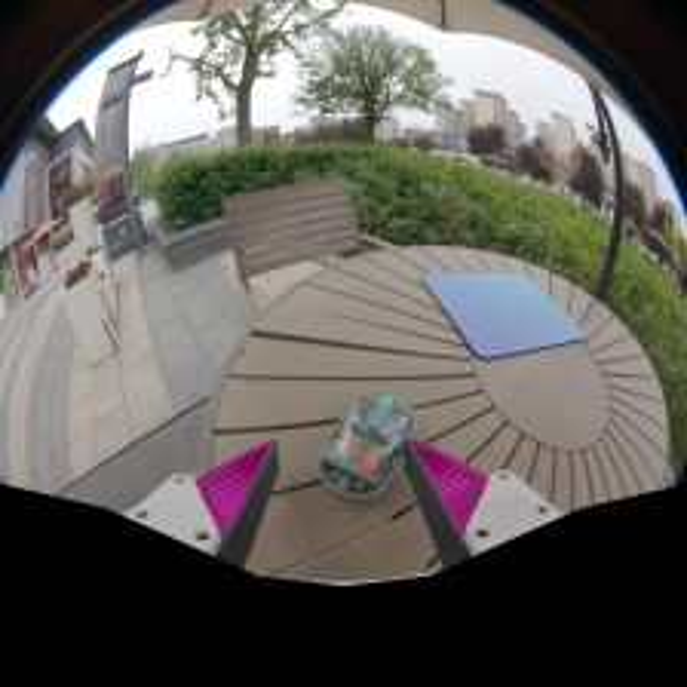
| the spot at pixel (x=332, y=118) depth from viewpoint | 4269 mm |
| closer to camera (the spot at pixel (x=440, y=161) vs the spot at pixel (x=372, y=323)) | the spot at pixel (x=372, y=323) |
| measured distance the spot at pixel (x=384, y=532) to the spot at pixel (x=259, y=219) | 905 mm |
